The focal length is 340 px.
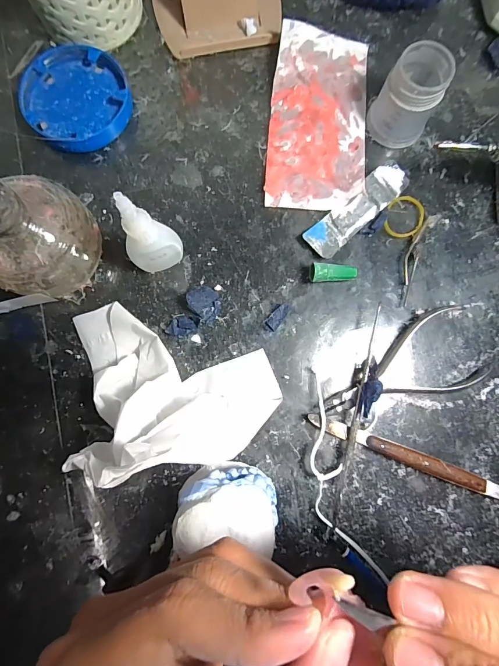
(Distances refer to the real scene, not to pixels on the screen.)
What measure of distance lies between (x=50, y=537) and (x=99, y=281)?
0.583ft

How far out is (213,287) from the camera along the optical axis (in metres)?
0.251

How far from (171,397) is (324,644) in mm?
148

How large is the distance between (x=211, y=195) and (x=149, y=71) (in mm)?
117

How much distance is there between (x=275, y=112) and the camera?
0.881 feet

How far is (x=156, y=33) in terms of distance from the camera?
10.98 inches

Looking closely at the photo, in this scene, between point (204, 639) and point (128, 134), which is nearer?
point (204, 639)

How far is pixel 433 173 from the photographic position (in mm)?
266

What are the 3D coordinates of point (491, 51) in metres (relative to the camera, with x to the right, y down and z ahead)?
(0.198, -0.230, 0.279)

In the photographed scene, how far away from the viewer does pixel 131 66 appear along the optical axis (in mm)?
274

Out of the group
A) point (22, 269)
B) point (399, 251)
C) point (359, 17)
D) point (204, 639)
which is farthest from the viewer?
point (359, 17)

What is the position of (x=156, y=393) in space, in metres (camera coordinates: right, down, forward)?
(-0.056, 0.037, 0.207)

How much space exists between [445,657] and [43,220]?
0.260m

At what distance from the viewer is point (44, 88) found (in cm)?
26.8

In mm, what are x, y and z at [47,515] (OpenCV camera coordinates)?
(-137, 123, 230)

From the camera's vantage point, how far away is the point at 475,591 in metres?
0.094

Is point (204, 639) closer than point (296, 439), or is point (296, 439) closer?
point (204, 639)

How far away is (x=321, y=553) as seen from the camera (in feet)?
0.749

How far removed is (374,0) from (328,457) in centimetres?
35.7

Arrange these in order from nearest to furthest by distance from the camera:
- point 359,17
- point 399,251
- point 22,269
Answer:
point 22,269 → point 399,251 → point 359,17

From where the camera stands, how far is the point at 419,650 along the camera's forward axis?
0.087 m

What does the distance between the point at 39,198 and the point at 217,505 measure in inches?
8.19
